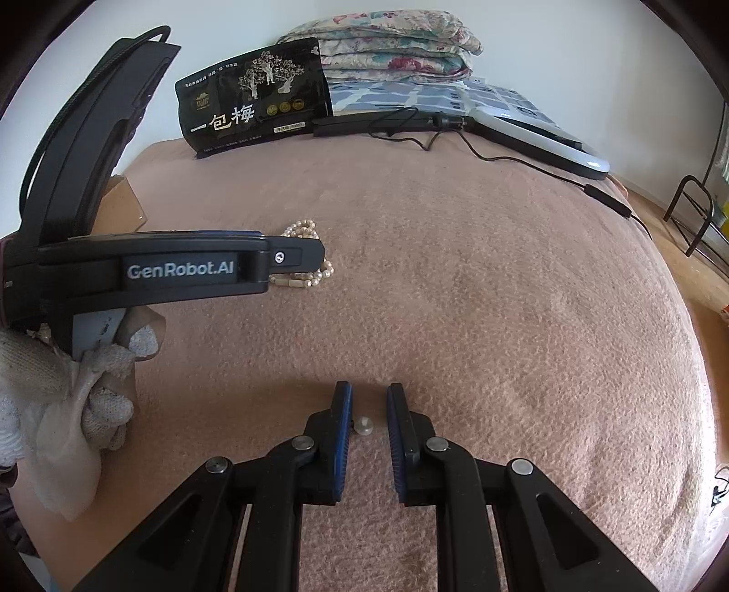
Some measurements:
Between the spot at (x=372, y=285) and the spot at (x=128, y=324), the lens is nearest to the spot at (x=128, y=324).
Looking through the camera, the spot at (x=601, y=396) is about 10.7cm away.
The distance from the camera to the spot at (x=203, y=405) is 11.9cm.
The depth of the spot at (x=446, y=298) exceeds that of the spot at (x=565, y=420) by 4.5cm.
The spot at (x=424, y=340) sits 13.5cm from the camera.
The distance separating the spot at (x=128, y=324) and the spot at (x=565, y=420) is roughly 19.6cm.
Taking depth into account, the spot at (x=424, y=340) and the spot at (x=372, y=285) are 4.5cm apart.
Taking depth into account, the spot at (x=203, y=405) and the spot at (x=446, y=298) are 14.0cm apart.
